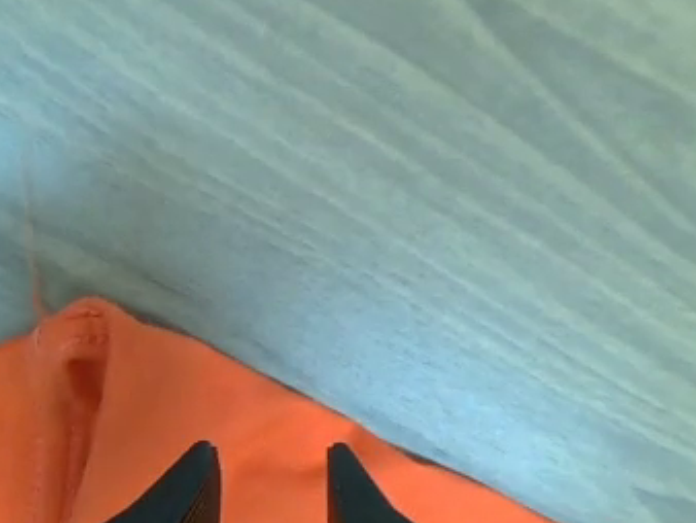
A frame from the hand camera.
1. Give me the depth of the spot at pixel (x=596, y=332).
Its depth is about 0.241 m.
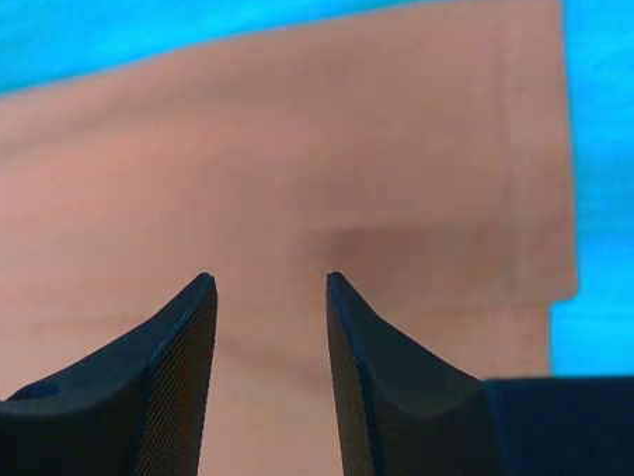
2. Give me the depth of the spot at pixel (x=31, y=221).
Its depth is about 0.216 m.
